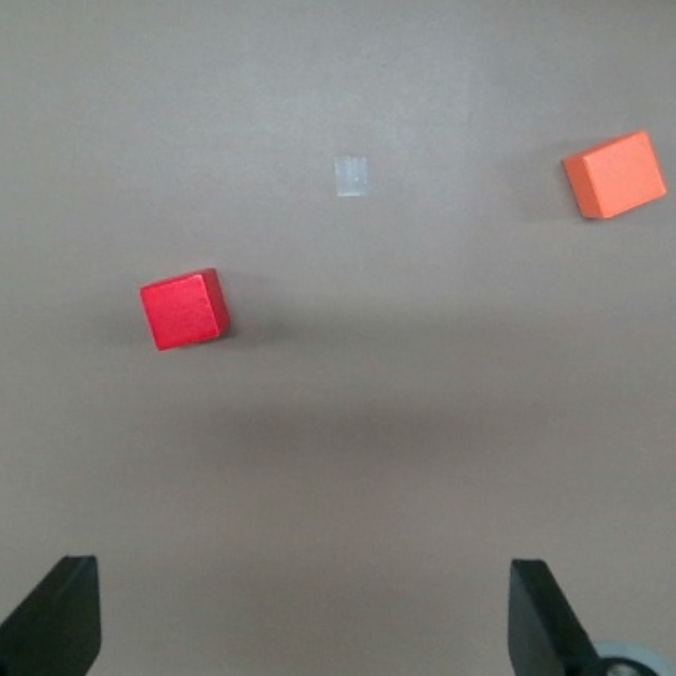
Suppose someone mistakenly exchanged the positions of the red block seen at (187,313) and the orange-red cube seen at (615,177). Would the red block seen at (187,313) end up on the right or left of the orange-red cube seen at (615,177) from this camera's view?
right
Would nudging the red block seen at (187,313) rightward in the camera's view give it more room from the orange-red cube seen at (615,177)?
no
